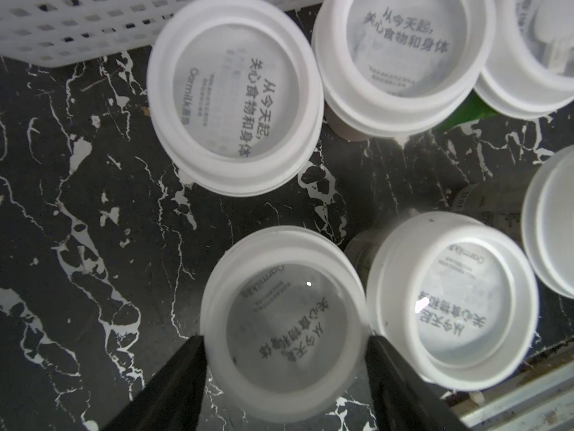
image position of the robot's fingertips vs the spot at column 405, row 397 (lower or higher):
higher
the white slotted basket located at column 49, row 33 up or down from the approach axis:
up
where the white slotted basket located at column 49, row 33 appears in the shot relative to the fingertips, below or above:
above
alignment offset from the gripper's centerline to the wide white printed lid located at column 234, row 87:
2.2 cm left / 8.5 cm up
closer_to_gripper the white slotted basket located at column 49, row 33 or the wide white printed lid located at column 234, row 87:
wide white printed lid
